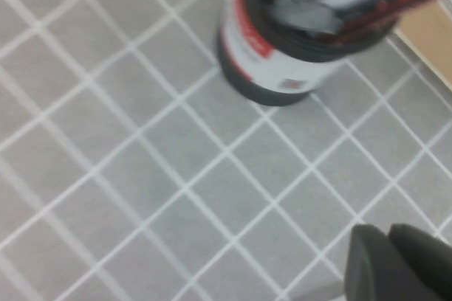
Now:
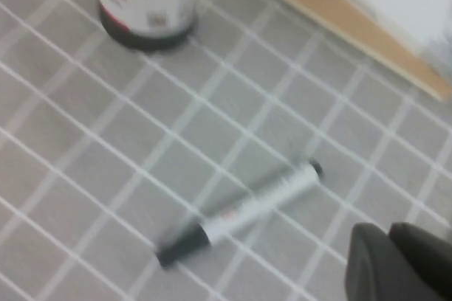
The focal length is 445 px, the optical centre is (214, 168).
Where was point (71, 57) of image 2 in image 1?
[176, 94]
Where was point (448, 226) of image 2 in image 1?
out of view
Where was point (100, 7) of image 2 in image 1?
[223, 46]
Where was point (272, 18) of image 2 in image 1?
[409, 83]
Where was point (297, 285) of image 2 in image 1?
out of view
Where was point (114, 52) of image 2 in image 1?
[225, 96]
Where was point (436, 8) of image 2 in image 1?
out of view
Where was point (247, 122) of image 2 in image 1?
[359, 206]
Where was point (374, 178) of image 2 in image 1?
out of view
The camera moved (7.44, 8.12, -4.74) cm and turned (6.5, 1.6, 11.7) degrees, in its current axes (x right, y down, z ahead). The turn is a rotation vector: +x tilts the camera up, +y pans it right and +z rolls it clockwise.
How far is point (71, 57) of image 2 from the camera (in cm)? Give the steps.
In image 1: (176, 94)
Lens distortion: small
With the camera's turn undone = (176, 94) rotated by (-6.5, -1.6, -11.7) degrees = (155, 155)
Disparity in y = 155 - 57 = 98 px
Pixels from centre = 155 - 168 = -13 px
Depth = (focal length * move down - pixels from centre * move ahead) / disparity = (445 * 8.12 - (-13) * (-4.74)) / 98 = (3613.4 - 61.62) / 98 = 3551.78 / 98 = 36.2 cm
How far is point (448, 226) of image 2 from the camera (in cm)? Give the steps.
In image 1: out of view, so can't triangulate
Estimated depth ~ 36.1 cm
